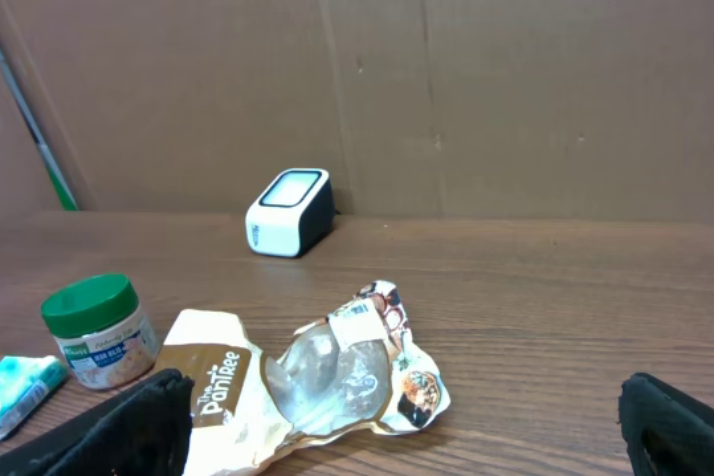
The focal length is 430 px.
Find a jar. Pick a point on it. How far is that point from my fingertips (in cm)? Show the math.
Where the fingertips would meet: pixel (415, 393), depth ≈ 9.5 cm
Jar: pixel (94, 314), depth ≈ 35.1 cm
Ahead = object depth - fingertip depth = 35.1 - 9.5 = 25.6 cm
Right of the fingertips ≈ -26.5 cm
Down from the fingertips ≈ 3.0 cm
Distance = sqrt(ahead^2 + right^2 + down^2) = sqrt(25.6^2 + (-26.5)^2 + 3.0^2) = 37.0 cm
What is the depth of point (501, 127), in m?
0.573
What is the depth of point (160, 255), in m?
0.638
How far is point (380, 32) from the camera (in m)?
0.566
